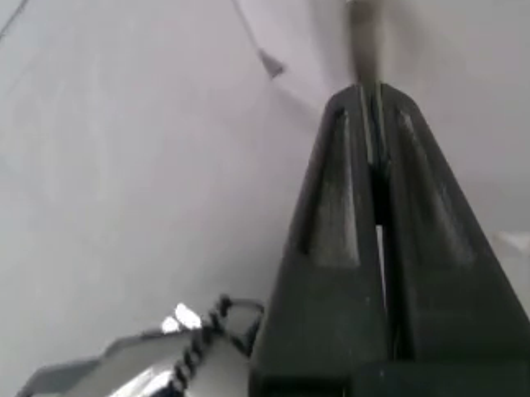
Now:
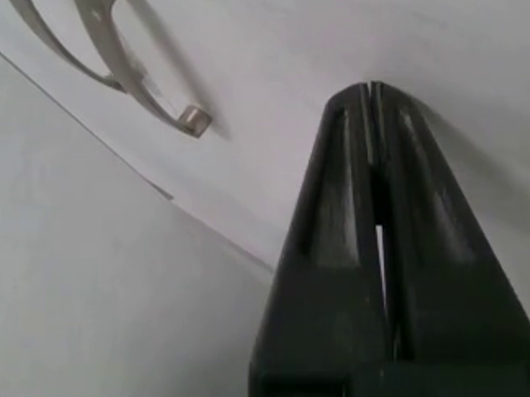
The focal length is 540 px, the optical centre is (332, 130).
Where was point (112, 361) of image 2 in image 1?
[216, 213]
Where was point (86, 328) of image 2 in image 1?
[194, 185]
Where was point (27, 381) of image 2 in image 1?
[143, 224]
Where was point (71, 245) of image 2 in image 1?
[182, 115]
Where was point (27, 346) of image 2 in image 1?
[143, 196]
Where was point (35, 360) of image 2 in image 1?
[150, 207]
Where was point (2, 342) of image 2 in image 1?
[122, 191]
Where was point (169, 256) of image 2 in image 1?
[269, 130]
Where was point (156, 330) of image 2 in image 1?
[255, 191]
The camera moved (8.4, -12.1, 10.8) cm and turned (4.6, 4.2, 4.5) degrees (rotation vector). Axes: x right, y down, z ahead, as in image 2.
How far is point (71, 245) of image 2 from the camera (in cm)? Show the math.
Match in image 1: (182, 115)
Lens distortion: small
Corrected for the turn = (182, 115) rotated by (-4.6, -4.2, -4.5) degrees = (139, 172)
Shift in y = 172 - 245 = -73 px
Pixels from centre = 172 - 130 = 42 px
Depth = (focal length · move down - pixels from centre · move ahead) / shift = (540 · (-12.1) - 42 · 10.8) / (-73) = (-6534 - 453.6) / (-73) = -6987.6 / (-73) = 95.7 cm
